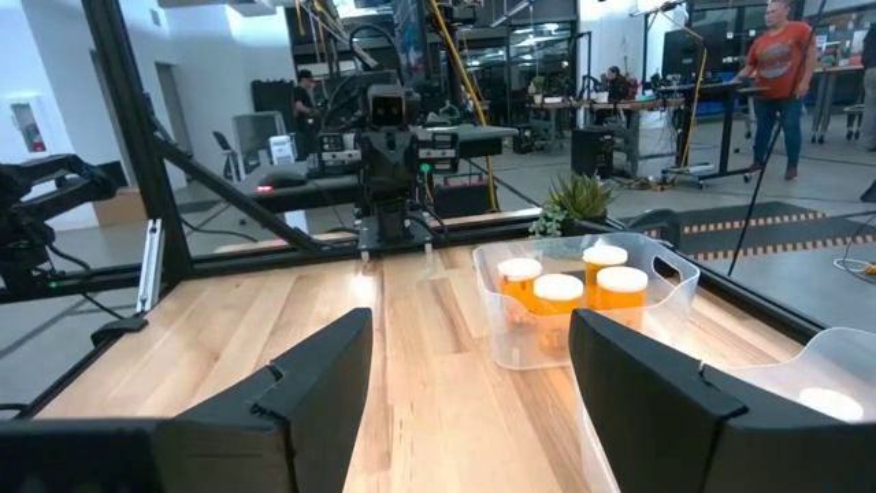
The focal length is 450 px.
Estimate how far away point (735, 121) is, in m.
4.71
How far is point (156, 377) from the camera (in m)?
0.46
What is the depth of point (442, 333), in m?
0.49
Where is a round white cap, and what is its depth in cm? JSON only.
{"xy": [522, 269], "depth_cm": 46.4}
